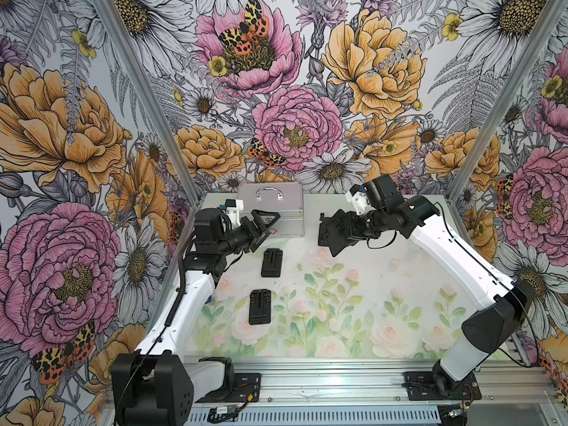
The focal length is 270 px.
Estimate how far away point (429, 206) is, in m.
0.544
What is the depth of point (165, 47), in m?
0.814
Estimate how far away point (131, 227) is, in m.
0.834
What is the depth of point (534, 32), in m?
0.780
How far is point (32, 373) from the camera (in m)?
0.545
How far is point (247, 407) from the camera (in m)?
0.732
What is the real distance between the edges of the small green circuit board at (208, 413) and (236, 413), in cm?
8.7
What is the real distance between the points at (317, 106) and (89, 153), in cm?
68.3
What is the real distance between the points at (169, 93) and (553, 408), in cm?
148.3
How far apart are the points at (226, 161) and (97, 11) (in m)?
0.557
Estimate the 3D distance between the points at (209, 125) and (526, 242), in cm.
115.6
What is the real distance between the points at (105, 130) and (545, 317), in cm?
134.6
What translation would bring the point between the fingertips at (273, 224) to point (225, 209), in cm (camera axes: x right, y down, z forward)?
-12.1, -4.1, -5.2
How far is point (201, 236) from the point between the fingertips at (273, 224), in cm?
22.3
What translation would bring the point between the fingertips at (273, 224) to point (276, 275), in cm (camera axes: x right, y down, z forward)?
-2.2, 18.9, 20.8
